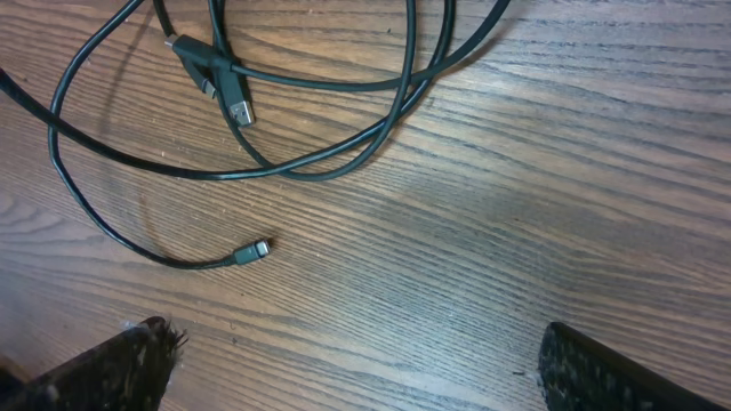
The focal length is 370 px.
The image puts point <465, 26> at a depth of 16 centimeters.
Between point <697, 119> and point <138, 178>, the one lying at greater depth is point <138, 178>.
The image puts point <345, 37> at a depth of 19 centimeters.
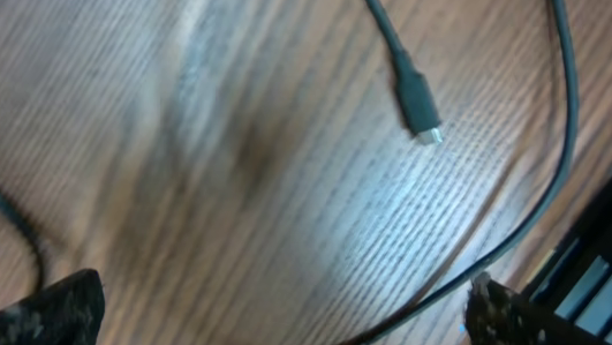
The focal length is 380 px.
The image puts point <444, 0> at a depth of 15 centimeters.
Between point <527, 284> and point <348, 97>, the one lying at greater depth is point <527, 284>.
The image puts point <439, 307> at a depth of 19 centimeters.
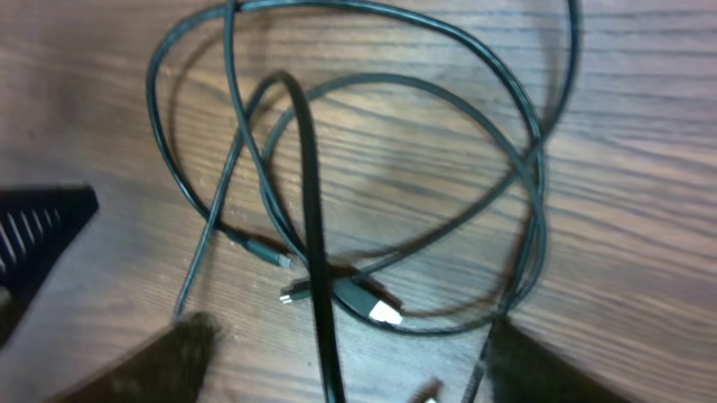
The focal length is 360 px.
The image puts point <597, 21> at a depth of 15 centimeters.
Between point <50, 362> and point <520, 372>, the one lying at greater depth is point <50, 362>.
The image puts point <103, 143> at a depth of 23 centimeters.
